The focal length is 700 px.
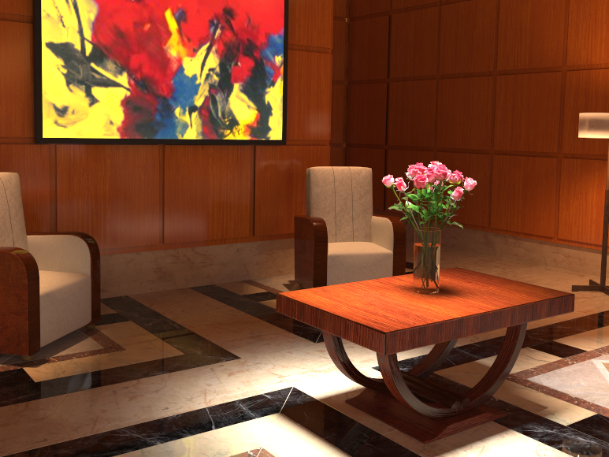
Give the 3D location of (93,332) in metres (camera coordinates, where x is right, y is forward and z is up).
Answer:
(-1.28, 4.31, -0.63)

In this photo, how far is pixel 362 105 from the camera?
8.69 m

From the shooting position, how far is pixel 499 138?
701 cm

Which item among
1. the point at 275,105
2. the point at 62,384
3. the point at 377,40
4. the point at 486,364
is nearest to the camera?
the point at 62,384

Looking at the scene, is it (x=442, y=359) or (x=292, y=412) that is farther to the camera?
(x=442, y=359)

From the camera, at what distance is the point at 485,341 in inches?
168

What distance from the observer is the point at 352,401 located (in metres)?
3.28

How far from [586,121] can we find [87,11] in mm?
3739

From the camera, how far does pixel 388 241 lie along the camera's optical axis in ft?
17.5

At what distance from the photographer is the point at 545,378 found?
12.0 ft

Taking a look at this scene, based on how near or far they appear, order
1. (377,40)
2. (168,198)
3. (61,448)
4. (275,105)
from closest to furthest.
(61,448)
(168,198)
(275,105)
(377,40)

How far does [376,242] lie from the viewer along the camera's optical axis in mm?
5587

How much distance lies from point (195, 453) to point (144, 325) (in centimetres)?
185

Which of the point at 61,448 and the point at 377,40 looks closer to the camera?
the point at 61,448

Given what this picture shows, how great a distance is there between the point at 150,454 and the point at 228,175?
3.11m

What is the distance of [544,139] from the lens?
259 inches

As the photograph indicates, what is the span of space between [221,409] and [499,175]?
15.4ft

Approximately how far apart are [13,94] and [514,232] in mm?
4765

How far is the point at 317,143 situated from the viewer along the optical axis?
19.9ft

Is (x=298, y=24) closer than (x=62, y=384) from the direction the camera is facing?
No

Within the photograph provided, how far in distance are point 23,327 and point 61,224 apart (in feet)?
4.28

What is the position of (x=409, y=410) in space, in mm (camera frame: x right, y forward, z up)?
(462, 3121, -797)

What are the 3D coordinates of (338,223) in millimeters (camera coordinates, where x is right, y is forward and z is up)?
(270, 5563, 42)
